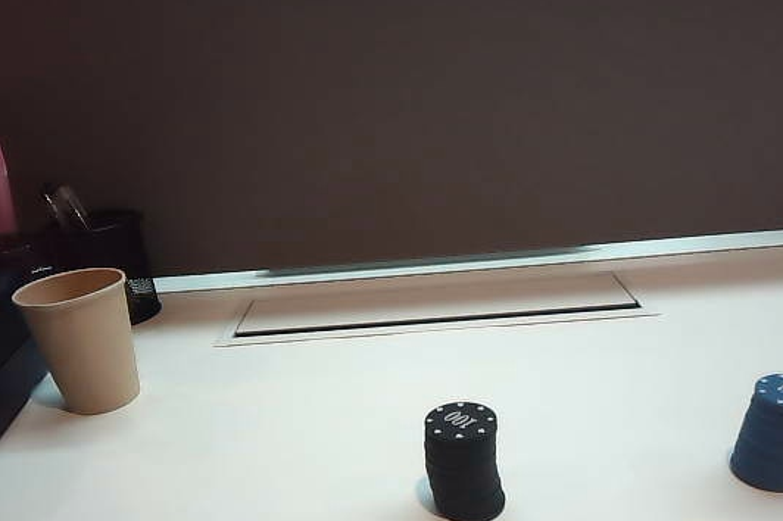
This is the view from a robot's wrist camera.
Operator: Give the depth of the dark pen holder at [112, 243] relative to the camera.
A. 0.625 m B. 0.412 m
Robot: A.
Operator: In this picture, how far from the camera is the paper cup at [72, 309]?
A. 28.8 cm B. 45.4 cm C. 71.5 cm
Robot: B.
